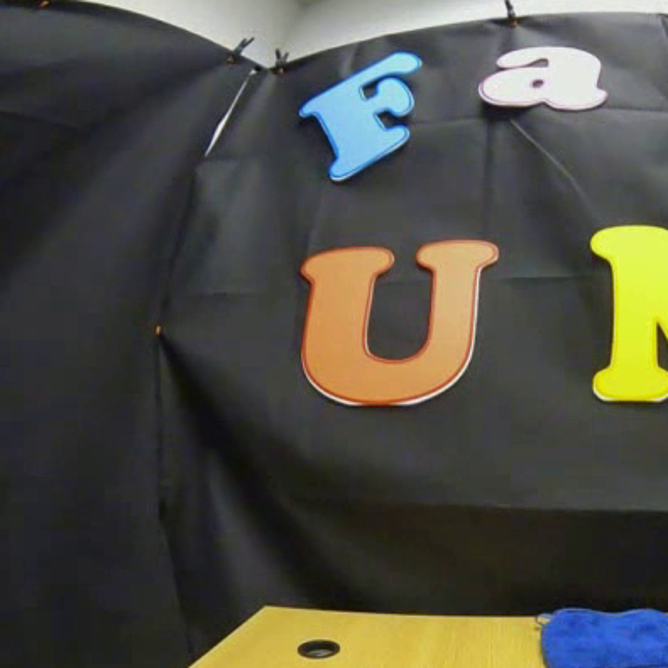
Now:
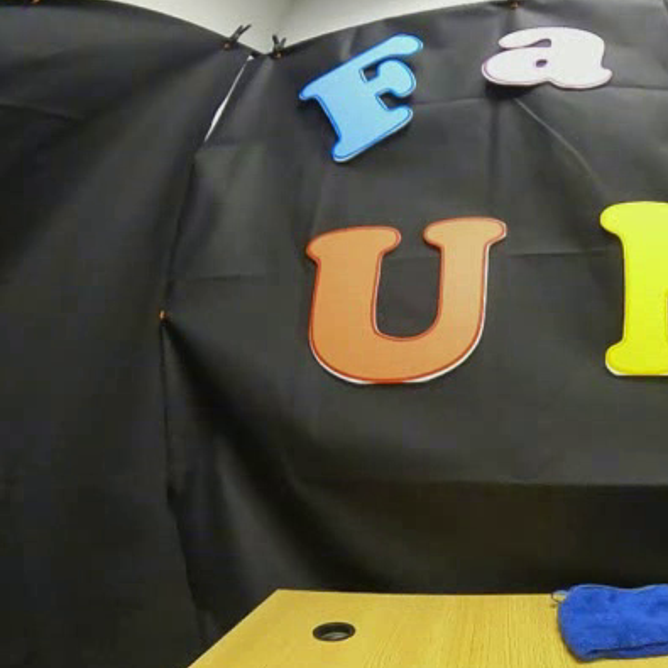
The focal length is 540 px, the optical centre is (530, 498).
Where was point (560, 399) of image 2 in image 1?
[547, 424]
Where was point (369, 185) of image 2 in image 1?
[364, 205]
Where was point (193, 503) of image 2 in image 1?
[184, 517]
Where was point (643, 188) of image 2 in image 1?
[634, 212]
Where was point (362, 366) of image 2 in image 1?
[353, 387]
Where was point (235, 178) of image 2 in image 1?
[234, 194]
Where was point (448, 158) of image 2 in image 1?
[443, 179]
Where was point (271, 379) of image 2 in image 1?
[263, 397]
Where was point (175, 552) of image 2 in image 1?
[165, 565]
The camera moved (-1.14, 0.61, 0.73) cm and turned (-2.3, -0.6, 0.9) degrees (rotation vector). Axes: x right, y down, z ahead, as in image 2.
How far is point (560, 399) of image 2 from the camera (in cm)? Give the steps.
Same point in image 1: (547, 424)
Lens distortion: too large to triangulate
Depth by eye ≈ 69.7 cm
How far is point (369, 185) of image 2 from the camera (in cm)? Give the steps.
Same point in image 1: (364, 205)
Lens distortion: too large to triangulate
Depth by eye ≈ 69.6 cm
